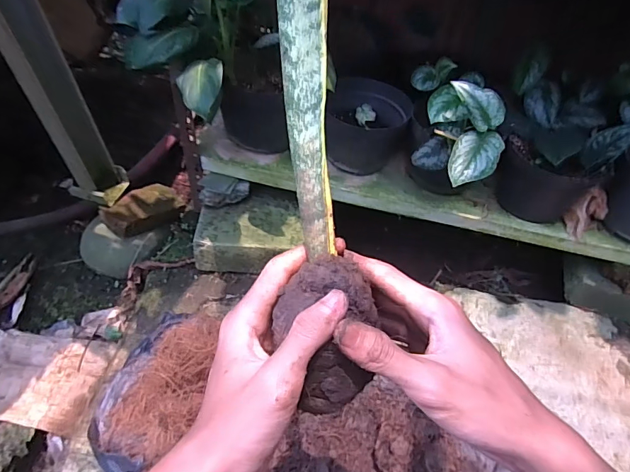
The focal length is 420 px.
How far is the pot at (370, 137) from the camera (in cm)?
82.7
